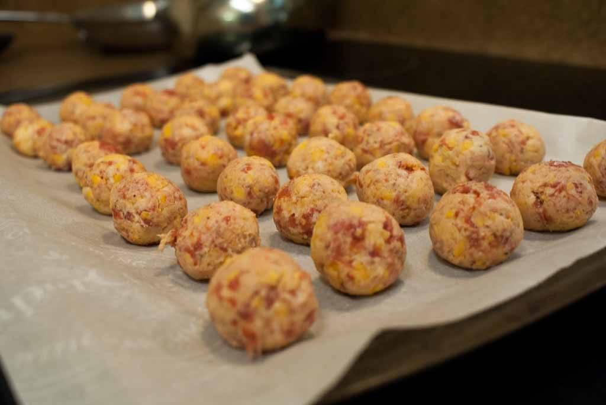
### What's the grasp width for the sausage cheese ball at (261, 301)? No need to be exact.
4 centimetres

